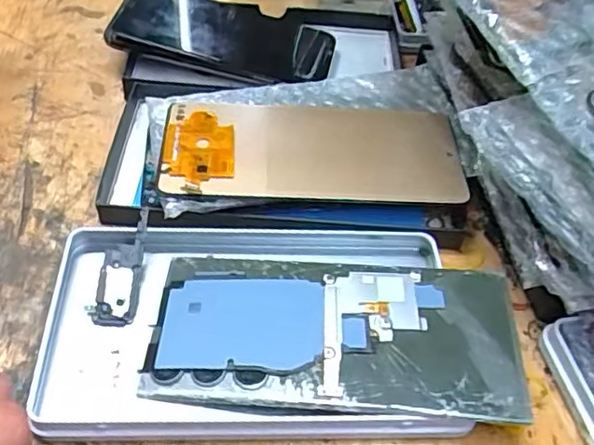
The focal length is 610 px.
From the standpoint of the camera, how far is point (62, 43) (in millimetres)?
420

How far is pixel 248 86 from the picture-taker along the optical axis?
0.37m

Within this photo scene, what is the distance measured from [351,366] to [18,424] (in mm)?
131

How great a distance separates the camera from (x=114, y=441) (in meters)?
0.24

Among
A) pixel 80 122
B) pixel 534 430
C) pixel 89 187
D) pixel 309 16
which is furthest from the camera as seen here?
pixel 309 16

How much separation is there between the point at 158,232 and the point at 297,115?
0.11 m

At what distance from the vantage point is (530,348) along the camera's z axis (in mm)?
286

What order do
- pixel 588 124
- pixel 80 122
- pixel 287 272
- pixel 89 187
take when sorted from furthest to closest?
pixel 80 122 → pixel 89 187 → pixel 287 272 → pixel 588 124

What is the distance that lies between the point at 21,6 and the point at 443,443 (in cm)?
41.5

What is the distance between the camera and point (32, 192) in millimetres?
329

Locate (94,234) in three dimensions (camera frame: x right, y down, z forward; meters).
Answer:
(-0.100, 0.006, 0.298)

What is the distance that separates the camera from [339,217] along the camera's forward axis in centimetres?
30.8

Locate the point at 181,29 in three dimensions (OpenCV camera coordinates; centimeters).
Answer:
(-7.5, -12.5, 39.1)

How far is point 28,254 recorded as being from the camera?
0.30 metres

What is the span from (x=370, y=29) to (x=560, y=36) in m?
0.21

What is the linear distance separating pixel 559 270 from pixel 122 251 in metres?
0.20

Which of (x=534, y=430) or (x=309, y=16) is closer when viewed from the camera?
(x=534, y=430)

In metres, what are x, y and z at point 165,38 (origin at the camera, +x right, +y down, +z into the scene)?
(-0.083, -0.117, 0.385)

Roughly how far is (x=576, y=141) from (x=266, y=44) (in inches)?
9.83

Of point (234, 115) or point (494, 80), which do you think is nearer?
point (494, 80)

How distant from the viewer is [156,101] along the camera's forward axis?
0.35 m

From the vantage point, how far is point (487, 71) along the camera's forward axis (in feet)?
1.03

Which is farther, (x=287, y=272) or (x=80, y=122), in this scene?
(x=80, y=122)
